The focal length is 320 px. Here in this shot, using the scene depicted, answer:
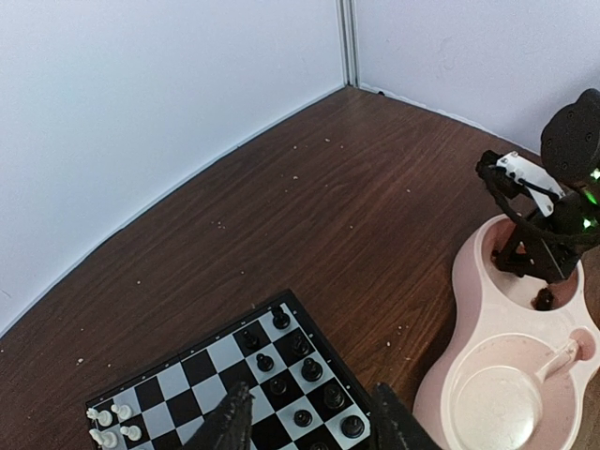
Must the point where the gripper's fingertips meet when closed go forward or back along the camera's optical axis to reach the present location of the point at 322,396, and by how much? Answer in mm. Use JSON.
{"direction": "forward", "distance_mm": 163}

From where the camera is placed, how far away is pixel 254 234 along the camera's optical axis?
419 millimetres

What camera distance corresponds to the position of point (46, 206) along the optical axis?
0.376 meters

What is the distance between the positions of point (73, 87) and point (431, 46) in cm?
65.5

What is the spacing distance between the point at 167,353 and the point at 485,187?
483mm

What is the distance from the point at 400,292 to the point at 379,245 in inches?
2.81

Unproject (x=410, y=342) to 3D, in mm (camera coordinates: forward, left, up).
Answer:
(293, -102, -109)

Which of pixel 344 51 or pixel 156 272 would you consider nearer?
pixel 156 272

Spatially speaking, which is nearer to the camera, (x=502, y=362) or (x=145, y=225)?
(x=502, y=362)

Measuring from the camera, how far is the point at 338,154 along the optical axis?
1.687 ft

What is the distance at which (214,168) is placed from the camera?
0.539 meters

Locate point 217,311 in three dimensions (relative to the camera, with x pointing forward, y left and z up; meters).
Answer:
(0.346, 0.105, -0.090)

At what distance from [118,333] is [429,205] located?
44.6 centimetres

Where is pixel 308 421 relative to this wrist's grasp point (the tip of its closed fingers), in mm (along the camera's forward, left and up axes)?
(144, 1, -107)

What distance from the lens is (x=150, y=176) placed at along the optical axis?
0.497 meters

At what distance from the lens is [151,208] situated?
49.4cm

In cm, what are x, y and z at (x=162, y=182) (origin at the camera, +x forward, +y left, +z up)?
(51.9, 26.2, 9.2)

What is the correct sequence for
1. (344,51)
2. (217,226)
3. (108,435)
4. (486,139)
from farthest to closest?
1. (344,51)
2. (486,139)
3. (217,226)
4. (108,435)

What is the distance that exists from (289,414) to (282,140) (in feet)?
1.522

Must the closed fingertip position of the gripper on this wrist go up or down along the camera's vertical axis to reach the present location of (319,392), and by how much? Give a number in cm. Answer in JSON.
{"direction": "down", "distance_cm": 8.9}

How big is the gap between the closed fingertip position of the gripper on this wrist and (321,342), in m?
0.205

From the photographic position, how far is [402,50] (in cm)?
60.0

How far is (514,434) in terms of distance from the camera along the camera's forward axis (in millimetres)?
203

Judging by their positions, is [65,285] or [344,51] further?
[344,51]

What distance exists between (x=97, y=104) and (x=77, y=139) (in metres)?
0.060

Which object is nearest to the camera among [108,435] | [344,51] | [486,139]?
[108,435]

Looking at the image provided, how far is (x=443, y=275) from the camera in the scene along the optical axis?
33.7cm
